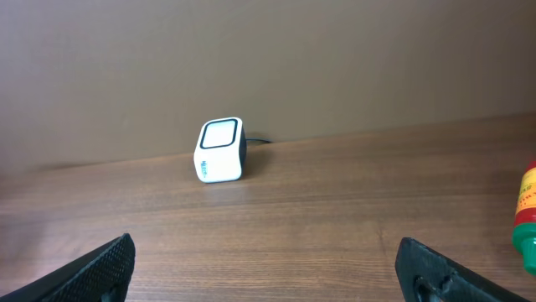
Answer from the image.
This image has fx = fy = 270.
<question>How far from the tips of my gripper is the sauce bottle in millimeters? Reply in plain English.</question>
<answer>The straight-line distance between the gripper tips and the sauce bottle is 307 mm.</answer>
